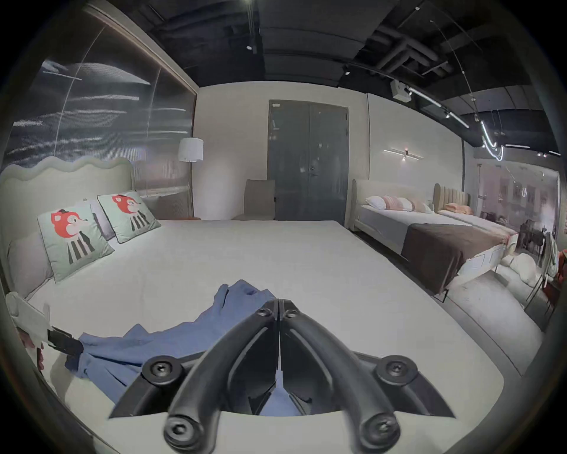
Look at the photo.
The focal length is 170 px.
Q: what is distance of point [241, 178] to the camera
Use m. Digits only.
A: 2.747
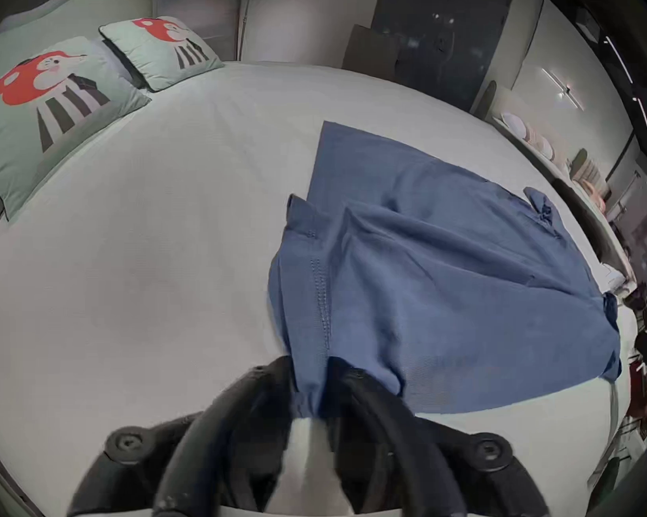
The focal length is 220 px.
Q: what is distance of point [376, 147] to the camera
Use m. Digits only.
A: 0.283
